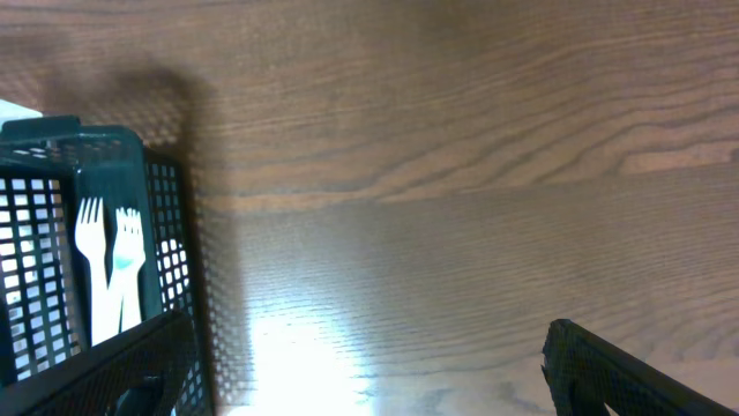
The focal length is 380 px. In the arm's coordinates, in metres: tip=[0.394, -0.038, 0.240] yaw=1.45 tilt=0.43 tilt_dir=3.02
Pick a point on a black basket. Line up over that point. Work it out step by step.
Black basket: pixel (71, 162)
Where the gripper would land: (367, 244)
Gap right in the picture ≈ -0.255 m
Gap up in the picture ≈ 0.071 m
Picture right, in the arm's axes = (cos(yaw), sin(yaw)) = (cos(1.45), sin(1.45)) = (0.121, 0.993)
Picture up, in the arm's axes = (-sin(yaw), cos(yaw)) = (-0.993, 0.121)
Move = gap right × picture right + gap up × picture up = -0.255 × (0.121, 0.993) + 0.071 × (-0.993, 0.121) = (-0.101, -0.245) m
Target = tip + move = (0.394, -0.038) + (-0.101, -0.245) = (0.293, -0.283) m
Length of the move = √((-0.101)² + (-0.245)²) = 0.265 m
Lined up already (within 0.02 m)? 0.265 ≥ 0.02, so no
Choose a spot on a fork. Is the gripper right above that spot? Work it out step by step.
Fork: pixel (88, 227)
Where the gripper would land: (367, 244)
Gap right in the picture ≈ -0.253 m
Gap up in the picture ≈ 0.015 m
Picture right, in the arm's axes = (cos(yaw), sin(yaw)) = (cos(1.45), sin(1.45)) = (0.121, 0.993)
Picture up, in the arm's axes = (-sin(yaw), cos(yaw)) = (-0.993, 0.121)
Move = gap right × picture right + gap up × picture up = -0.253 × (0.121, 0.993) + 0.015 × (-0.993, 0.121) = (-0.046, -0.249) m
Target = tip + move = (0.394, -0.038) + (-0.046, -0.249) = (0.348, -0.287) m
Length of the move = √((-0.046)² + (-0.249)²) = 0.253 m
Lined up (within 0.02 m)? 0.253 ≥ 0.02, so no
